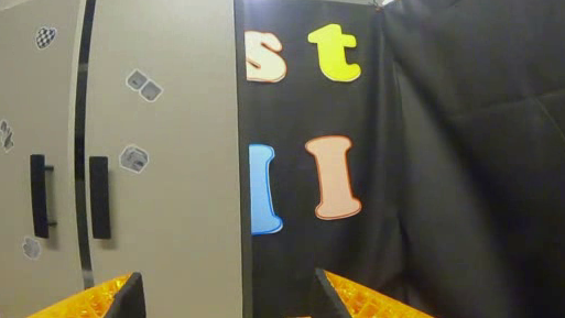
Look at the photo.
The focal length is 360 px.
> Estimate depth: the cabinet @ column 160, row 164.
20.7 inches
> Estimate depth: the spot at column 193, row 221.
21.0 inches
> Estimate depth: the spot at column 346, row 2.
55.7 inches
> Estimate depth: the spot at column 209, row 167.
21.2 inches
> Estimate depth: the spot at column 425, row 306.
40.6 inches
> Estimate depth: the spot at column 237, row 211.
21.6 inches
